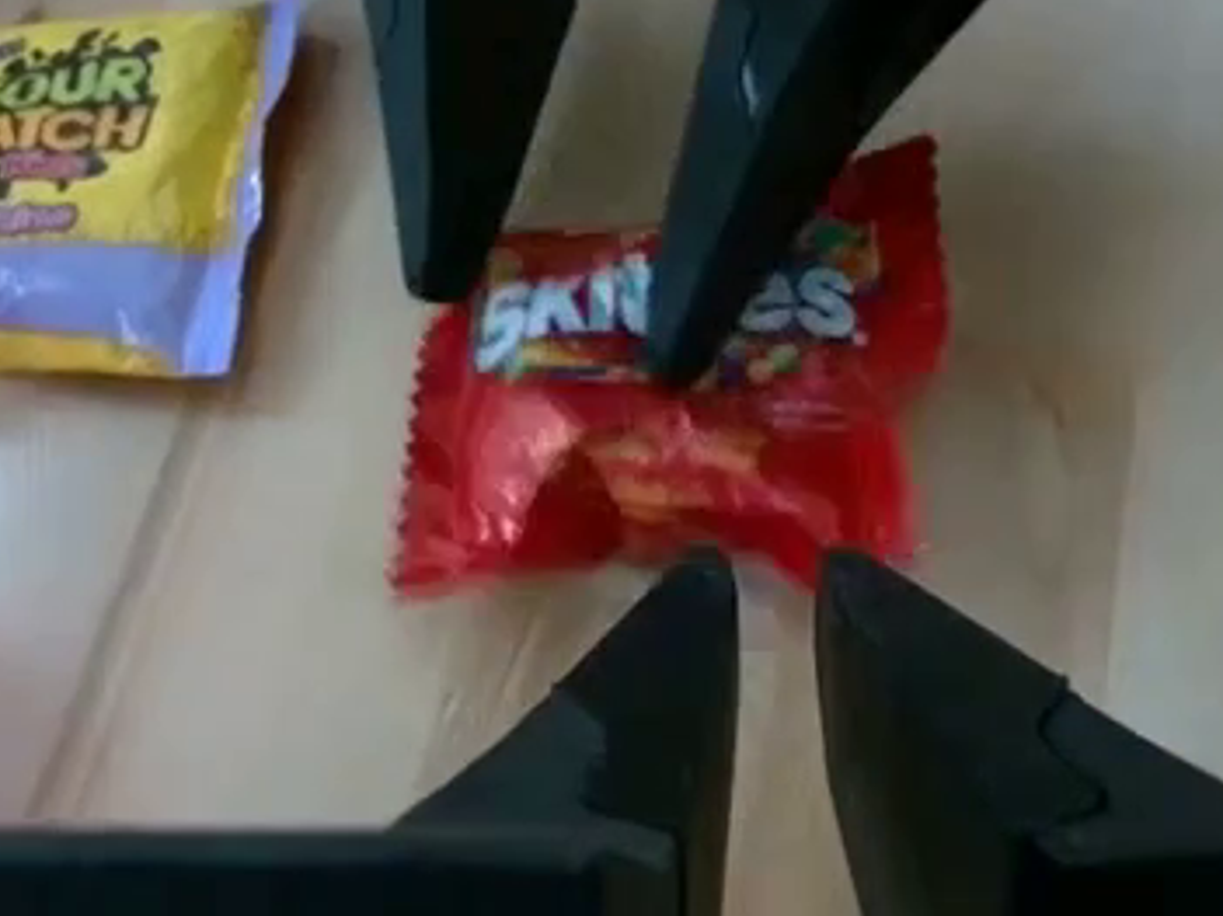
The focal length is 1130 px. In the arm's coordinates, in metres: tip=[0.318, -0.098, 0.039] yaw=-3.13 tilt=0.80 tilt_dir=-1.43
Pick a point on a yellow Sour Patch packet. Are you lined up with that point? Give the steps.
Yellow Sour Patch packet: pixel (71, 186)
Spot straight below the gripper: (793, 686)
Gap right in the picture ≈ -0.115 m
Gap up in the picture ≈ 0.081 m
Picture right, in the arm's axes = (cos(yaw), sin(yaw)) = (cos(-3.13), sin(-3.13)) = (-1.000, -0.012)
Picture up, in the arm's axes = (-sin(yaw), cos(yaw)) = (0.012, -1.000)
Move = gap right × picture right + gap up × picture up = -0.115 × (-1.000, -0.012) + 0.081 × (0.012, -1.000) = (0.116, -0.080) m
Target = tip + move = (0.318, -0.098) + (0.116, -0.080) = (0.434, -0.178) m
Distance to move = √(0.116² + (-0.080)²) = 0.141 m
Lined up (within 0.02 m)? 0.141 ≥ 0.02, so no
